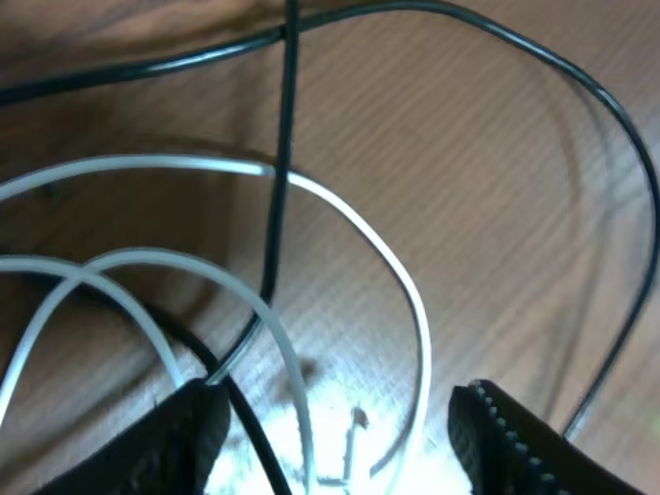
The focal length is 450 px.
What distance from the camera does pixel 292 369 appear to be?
0.499ft

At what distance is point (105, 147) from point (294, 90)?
6.1 centimetres

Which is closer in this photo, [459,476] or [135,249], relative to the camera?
[135,249]

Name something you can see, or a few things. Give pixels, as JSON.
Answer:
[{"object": "white cable", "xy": [175, 164]}]

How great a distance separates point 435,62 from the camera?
0.563 feet

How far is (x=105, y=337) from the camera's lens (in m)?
0.129

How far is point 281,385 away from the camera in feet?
0.495

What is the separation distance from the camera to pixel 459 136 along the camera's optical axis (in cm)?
17.7

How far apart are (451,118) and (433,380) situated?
0.104 metres

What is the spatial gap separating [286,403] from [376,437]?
39 millimetres

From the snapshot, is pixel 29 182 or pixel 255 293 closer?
pixel 29 182

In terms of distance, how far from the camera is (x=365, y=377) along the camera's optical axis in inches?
6.43

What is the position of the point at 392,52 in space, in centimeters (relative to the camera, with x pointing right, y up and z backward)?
(2.3, 7.2, -16.4)

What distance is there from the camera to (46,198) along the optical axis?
0.123 metres

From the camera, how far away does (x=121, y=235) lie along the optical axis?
13.0 cm

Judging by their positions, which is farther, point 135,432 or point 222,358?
point 222,358

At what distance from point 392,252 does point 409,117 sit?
0.051 meters

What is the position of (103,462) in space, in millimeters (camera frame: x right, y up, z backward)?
(-31, -30, -62)
